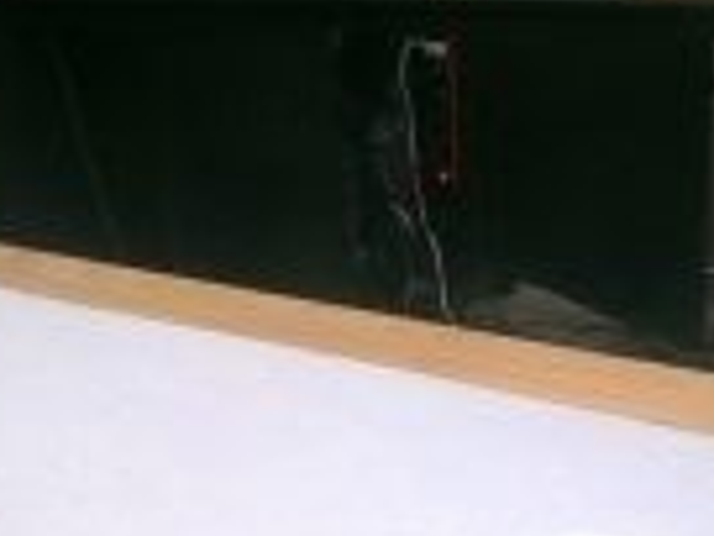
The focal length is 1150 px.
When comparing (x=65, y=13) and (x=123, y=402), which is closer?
(x=123, y=402)

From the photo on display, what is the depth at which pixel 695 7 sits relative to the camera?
1.147 meters

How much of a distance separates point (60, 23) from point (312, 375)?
126.1cm

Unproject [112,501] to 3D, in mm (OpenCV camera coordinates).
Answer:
(-93, 89, 432)

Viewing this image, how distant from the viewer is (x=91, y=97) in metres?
1.723

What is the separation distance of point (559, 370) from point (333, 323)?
0.135 metres

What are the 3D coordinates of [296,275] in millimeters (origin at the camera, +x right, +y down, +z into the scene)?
(-100, 14, 1887)

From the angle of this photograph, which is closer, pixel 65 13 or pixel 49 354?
pixel 49 354

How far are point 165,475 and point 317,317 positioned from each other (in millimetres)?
209

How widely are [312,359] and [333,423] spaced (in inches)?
2.80

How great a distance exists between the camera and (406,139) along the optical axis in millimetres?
2178

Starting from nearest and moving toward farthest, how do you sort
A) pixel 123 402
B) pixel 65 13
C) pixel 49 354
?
pixel 123 402 < pixel 49 354 < pixel 65 13

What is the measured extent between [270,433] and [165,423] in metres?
0.048

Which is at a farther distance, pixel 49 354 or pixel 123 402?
pixel 49 354

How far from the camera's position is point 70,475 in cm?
45.1

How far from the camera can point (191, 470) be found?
1.488 ft

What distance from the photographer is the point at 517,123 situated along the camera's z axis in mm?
2341

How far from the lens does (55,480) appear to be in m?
0.449

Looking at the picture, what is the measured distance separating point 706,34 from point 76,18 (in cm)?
88.0

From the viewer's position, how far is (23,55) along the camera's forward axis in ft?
5.404

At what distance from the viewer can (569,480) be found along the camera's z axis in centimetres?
43.3

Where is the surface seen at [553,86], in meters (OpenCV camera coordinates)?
(0.388, -0.356, 2.261)

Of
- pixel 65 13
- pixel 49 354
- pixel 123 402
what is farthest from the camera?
pixel 65 13
